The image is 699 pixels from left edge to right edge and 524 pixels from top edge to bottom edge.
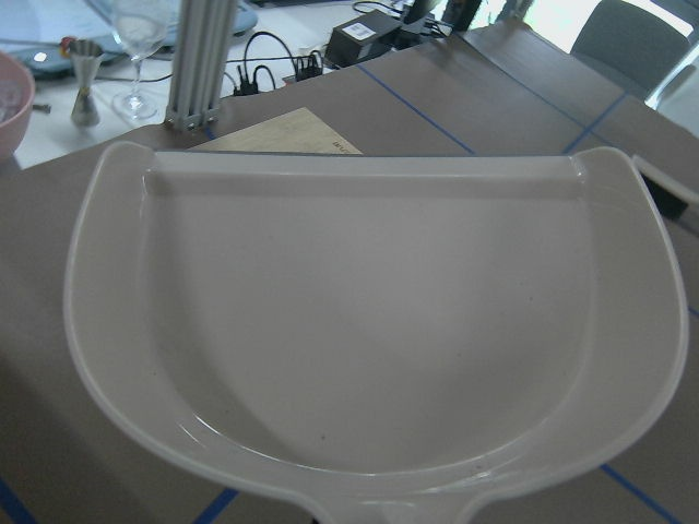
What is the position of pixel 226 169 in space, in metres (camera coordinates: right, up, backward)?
(-0.063, 0.049, -0.260)

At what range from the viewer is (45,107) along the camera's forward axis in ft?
2.412

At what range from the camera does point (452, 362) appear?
23.5 centimetres

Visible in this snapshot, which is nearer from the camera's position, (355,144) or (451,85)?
(355,144)

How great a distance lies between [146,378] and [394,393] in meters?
0.107

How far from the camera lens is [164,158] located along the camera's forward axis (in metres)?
0.262

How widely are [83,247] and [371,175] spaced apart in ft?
0.455

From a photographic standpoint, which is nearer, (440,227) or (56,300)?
(440,227)

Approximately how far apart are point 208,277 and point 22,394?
268mm

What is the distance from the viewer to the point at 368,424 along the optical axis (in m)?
0.219

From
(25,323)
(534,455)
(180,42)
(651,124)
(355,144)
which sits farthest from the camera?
(651,124)

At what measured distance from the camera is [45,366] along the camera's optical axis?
1.396 feet

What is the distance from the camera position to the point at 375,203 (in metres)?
0.263

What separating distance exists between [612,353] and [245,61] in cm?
88.8

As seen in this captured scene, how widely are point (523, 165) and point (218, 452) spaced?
207 mm

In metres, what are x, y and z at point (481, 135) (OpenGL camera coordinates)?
(0.245, 0.242, -0.951)

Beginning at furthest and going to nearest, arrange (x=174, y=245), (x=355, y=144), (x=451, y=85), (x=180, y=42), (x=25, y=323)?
(x=451, y=85) → (x=355, y=144) → (x=180, y=42) → (x=25, y=323) → (x=174, y=245)

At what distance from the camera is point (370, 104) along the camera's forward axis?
88.9 centimetres

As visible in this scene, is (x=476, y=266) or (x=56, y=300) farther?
(x=56, y=300)

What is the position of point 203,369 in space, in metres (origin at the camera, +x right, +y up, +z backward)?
(-0.066, -0.047, -0.229)

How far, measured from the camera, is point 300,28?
1.172 m

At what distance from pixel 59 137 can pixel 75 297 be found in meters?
0.629

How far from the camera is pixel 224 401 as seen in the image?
0.223 metres
